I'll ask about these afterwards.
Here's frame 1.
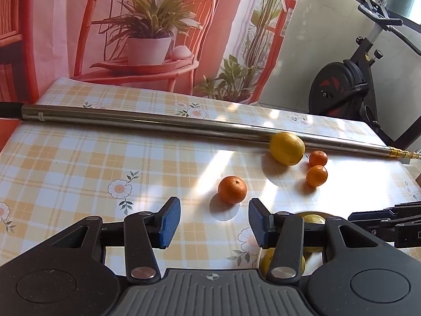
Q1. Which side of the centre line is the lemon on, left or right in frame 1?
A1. right

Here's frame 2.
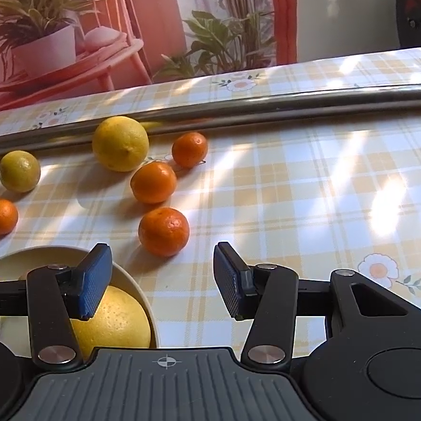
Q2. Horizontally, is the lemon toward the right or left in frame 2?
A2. left

